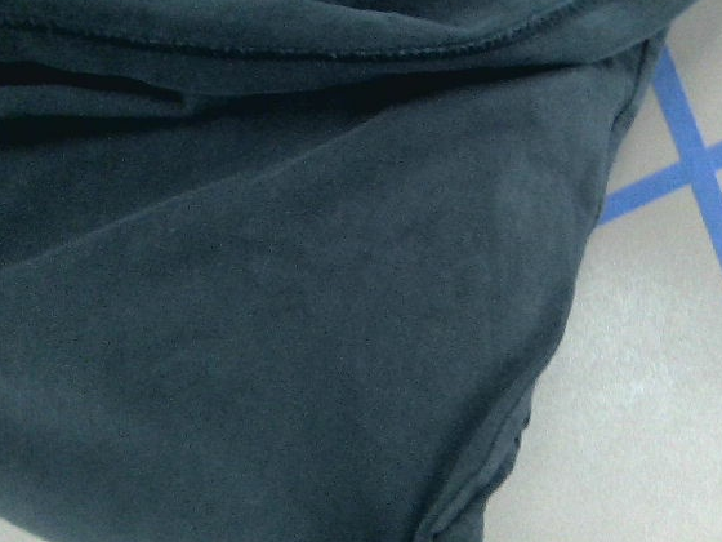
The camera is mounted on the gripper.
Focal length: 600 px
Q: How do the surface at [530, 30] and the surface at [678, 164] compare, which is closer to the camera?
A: the surface at [530, 30]
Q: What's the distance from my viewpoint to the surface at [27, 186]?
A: approximately 8.4in
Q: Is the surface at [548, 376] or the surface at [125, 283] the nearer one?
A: the surface at [125, 283]
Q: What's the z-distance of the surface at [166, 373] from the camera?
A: approximately 7.6in
